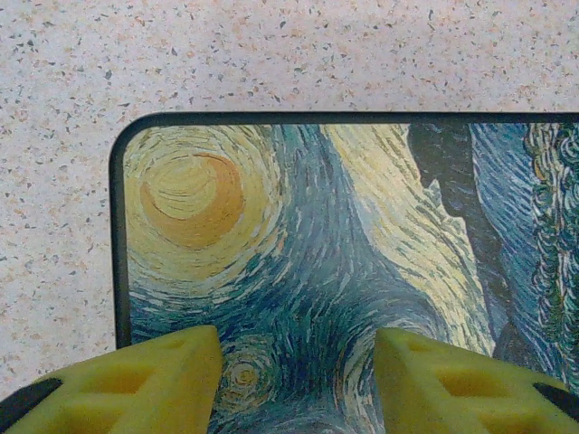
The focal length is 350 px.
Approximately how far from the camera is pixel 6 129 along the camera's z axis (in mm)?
163

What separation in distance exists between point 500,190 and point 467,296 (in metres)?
0.034

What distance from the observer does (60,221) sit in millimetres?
166

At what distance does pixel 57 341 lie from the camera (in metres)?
0.164

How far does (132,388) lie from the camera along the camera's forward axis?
0.071 m

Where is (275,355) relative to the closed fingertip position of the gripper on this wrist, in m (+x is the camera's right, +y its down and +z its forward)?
(-0.005, 0.006, 0.008)

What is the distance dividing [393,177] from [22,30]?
186 mm

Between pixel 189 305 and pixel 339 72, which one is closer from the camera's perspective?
pixel 189 305

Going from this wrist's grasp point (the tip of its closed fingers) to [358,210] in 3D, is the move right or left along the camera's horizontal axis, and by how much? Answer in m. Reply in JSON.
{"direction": "right", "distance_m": 0.019}

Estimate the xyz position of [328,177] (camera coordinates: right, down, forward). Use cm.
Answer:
(1.2, -1.1, 10.4)

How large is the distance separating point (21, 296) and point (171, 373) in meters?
0.141

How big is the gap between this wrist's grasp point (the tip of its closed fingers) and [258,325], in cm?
1.3

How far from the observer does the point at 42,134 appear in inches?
6.51

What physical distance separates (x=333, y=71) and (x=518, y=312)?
143 millimetres

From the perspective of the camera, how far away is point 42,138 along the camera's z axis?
0.542 ft

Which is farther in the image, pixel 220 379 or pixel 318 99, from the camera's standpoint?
pixel 318 99

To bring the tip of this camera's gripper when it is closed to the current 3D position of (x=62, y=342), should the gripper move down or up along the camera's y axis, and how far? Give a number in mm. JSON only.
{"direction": "down", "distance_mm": 25}

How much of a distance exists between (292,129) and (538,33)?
0.203 metres

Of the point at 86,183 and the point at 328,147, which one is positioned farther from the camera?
the point at 86,183

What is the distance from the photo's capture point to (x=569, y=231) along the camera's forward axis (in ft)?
0.363

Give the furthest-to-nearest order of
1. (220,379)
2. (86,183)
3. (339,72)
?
(339,72)
(86,183)
(220,379)

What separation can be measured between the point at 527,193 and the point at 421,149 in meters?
0.038

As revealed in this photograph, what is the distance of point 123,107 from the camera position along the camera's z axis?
0.172m

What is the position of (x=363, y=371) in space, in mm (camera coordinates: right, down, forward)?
(22, 45, 103)

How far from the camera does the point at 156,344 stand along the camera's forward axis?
0.078m

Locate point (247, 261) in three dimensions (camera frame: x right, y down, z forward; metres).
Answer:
(-0.012, 0.013, 0.101)

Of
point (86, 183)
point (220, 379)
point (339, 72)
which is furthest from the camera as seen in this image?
point (339, 72)
